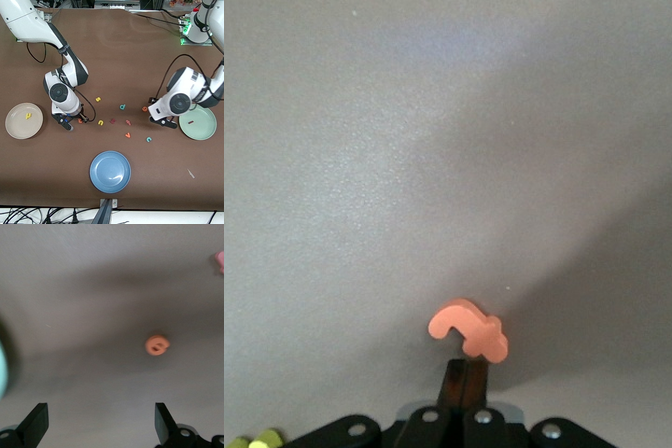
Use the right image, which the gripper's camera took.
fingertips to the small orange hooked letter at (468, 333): 2.4 centimetres.
